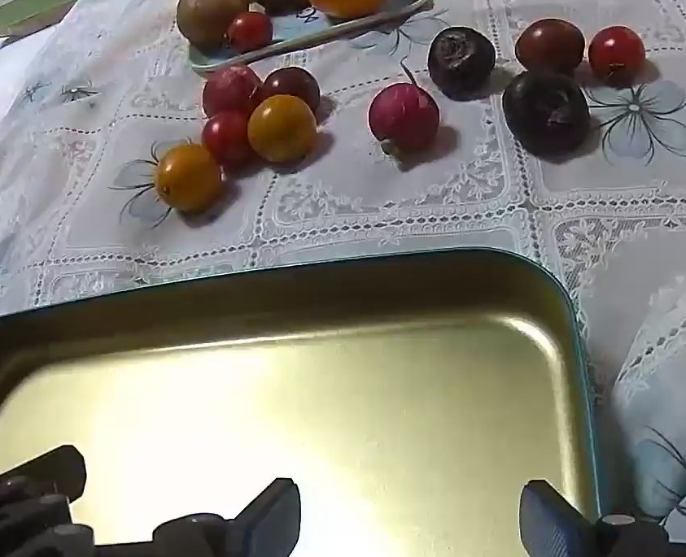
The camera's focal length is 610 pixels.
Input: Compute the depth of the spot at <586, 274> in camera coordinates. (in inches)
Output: 9.7
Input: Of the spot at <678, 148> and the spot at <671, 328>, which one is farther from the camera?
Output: spot at <678, 148>
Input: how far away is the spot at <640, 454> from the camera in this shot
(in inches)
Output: 6.8
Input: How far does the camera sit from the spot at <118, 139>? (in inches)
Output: 15.4
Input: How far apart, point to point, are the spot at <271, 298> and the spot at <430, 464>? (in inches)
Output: 3.9
